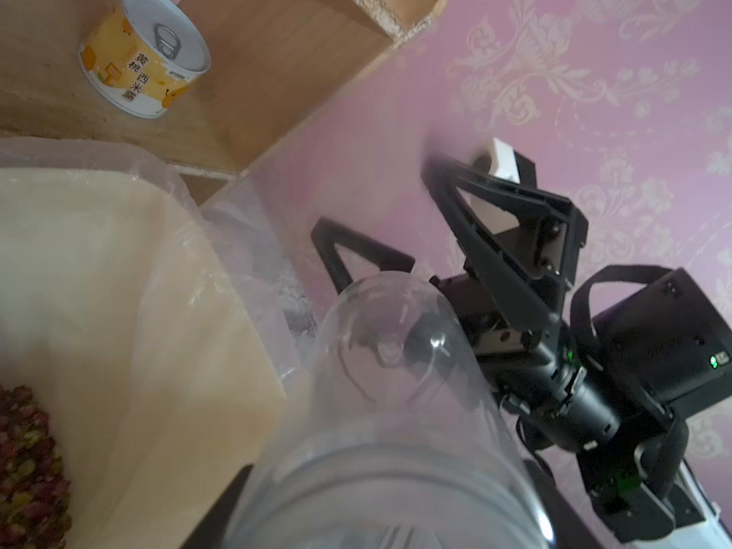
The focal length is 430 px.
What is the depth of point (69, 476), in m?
0.350
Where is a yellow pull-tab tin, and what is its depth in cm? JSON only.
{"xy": [144, 61], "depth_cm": 32.5}
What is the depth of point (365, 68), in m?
0.376
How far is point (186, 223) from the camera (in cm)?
27.7
